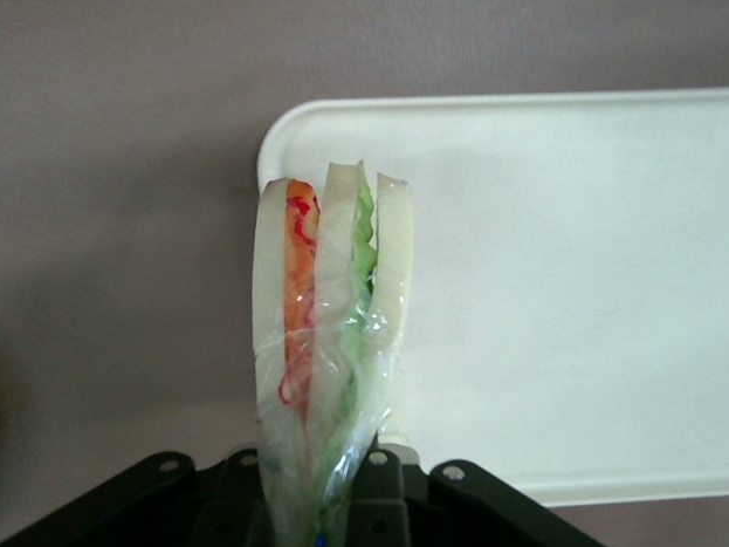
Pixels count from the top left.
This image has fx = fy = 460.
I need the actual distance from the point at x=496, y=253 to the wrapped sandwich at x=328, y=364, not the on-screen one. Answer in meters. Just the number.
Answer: 0.169
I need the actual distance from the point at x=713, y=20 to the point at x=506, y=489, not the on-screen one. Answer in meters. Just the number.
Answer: 0.250
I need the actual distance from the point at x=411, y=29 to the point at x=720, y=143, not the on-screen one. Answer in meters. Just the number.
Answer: 0.177
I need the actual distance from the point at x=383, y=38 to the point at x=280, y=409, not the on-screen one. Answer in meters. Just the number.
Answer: 0.181
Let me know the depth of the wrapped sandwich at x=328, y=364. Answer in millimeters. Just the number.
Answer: 116
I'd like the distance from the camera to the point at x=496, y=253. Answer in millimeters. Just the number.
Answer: 258
